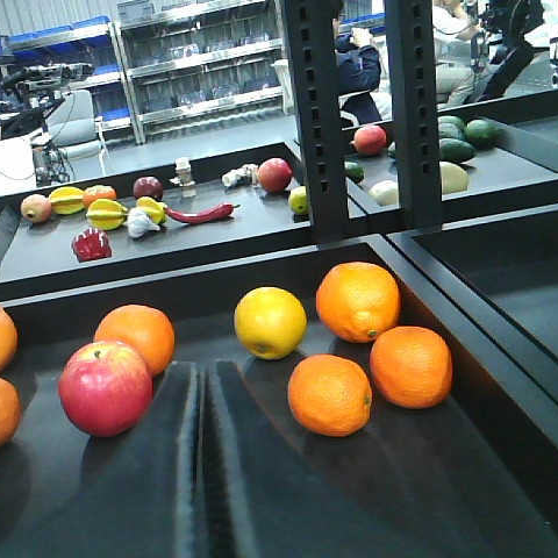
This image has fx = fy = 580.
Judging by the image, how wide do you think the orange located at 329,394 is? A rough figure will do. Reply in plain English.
To grasp the orange located at 329,394, the gripper must open about 3 inches.
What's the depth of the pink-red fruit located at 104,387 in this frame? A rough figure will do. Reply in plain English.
From the viewpoint of this photo, the pink-red fruit located at 104,387 is 23 inches away.
